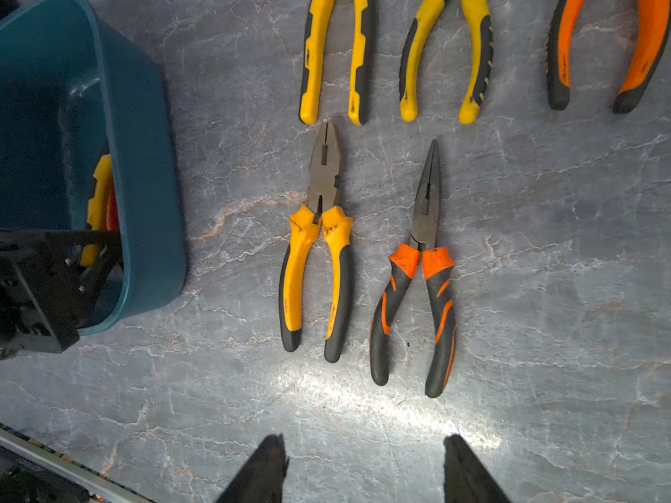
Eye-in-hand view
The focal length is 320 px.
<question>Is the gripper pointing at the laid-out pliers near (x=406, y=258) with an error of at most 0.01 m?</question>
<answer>No.</answer>
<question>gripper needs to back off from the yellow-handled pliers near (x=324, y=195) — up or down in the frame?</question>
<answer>Down.</answer>
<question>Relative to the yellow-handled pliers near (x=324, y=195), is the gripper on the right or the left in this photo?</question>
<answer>Right.</answer>
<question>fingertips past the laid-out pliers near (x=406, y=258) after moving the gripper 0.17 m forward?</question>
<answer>Yes.</answer>
